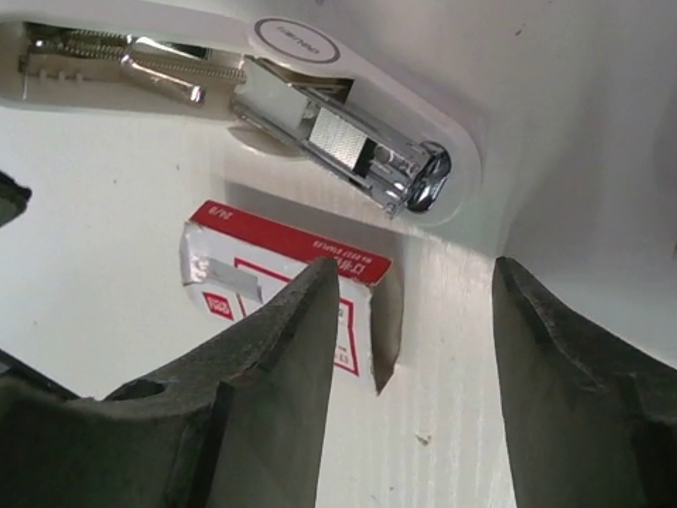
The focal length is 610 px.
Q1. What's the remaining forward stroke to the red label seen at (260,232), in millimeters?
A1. ~21 mm

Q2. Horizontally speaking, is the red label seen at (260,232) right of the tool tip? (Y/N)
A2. N

